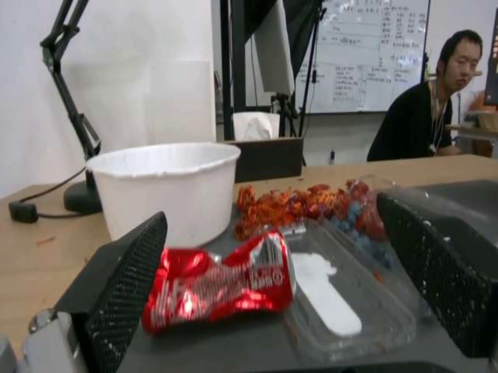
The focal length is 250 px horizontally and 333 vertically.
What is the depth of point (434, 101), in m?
1.610
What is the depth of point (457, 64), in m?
1.467
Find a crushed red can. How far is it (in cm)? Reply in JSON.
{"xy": [218, 282], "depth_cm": 21.9}
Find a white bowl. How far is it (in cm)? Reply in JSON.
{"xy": [165, 187], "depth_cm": 30.9}
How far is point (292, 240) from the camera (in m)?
0.364
